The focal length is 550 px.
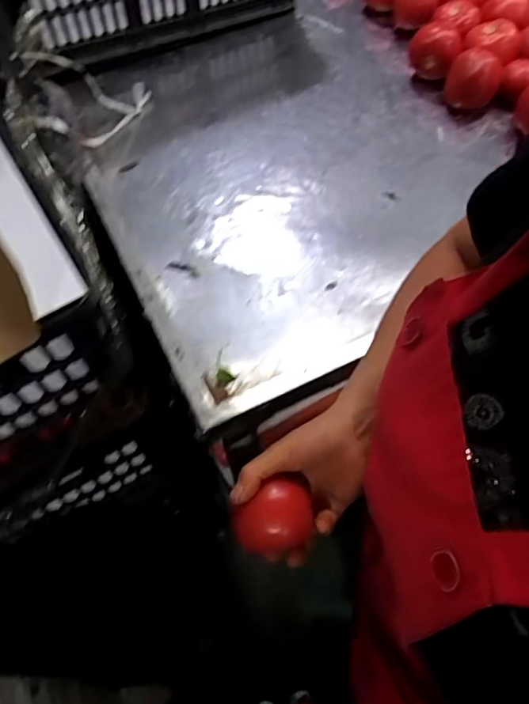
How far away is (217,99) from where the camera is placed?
982mm

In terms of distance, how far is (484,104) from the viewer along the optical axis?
29.89 inches

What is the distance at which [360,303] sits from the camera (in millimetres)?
618

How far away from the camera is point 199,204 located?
71.7 cm

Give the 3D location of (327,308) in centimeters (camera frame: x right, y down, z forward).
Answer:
(7.1, -4.8, 62.0)

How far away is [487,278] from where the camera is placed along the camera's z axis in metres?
0.30

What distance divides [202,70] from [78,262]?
50.6 cm

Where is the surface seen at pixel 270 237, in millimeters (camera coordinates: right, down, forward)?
(7, -141, 680)

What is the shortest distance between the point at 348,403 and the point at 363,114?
520mm

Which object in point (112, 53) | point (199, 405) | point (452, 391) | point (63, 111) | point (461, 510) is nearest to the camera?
point (461, 510)

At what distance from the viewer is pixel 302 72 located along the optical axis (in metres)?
0.85

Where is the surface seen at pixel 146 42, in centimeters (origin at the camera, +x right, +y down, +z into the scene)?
(-18.4, -48.2, 86.0)

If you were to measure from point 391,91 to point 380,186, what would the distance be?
214mm

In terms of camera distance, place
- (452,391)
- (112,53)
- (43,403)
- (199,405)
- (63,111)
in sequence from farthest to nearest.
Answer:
1. (112,53)
2. (63,111)
3. (43,403)
4. (199,405)
5. (452,391)

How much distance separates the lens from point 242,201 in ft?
2.31

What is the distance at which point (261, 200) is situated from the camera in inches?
27.78

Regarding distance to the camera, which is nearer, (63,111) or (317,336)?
(317,336)

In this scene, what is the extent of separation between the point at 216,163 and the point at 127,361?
0.982 feet

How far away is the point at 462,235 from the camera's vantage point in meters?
0.46

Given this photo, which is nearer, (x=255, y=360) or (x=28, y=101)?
(x=255, y=360)

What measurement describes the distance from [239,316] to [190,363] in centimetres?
8.5

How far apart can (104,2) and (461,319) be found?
776 millimetres

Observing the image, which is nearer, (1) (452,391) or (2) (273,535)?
(1) (452,391)
